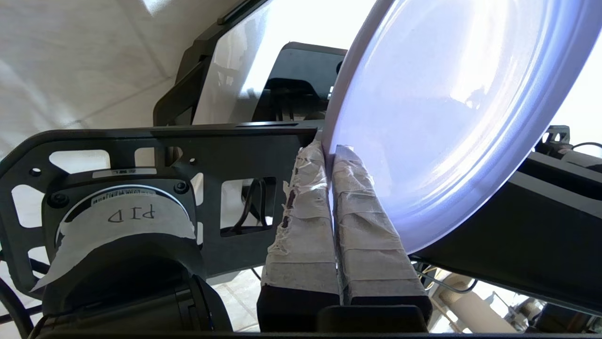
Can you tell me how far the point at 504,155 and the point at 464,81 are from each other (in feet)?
0.23

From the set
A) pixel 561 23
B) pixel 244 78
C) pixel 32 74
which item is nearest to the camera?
pixel 561 23

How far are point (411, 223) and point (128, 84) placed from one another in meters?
0.60

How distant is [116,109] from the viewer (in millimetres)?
615

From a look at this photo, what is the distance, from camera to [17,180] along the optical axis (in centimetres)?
21.7

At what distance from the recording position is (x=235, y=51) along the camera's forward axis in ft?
1.40

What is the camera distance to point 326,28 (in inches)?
18.22

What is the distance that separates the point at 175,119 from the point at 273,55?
17.7 cm

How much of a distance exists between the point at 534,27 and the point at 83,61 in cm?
67.1

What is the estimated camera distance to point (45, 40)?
52.9 centimetres

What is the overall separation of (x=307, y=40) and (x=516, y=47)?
32.0cm

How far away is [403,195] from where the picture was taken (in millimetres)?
218

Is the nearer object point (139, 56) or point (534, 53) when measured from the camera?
point (534, 53)

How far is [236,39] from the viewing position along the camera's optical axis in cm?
41.8

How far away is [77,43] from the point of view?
546 mm

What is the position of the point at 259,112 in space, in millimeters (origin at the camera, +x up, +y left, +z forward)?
(90, 66, 493)

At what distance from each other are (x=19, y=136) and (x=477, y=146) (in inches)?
30.36

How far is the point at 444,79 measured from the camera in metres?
0.18

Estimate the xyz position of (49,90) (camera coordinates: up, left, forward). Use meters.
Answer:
(0.148, 0.470, 0.573)

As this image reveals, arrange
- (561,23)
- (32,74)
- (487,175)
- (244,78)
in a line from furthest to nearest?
1. (32,74)
2. (244,78)
3. (487,175)
4. (561,23)

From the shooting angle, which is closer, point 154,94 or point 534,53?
point 534,53

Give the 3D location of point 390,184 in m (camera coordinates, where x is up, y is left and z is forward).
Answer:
(-0.010, -0.061, 0.208)

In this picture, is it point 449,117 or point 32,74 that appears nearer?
point 449,117
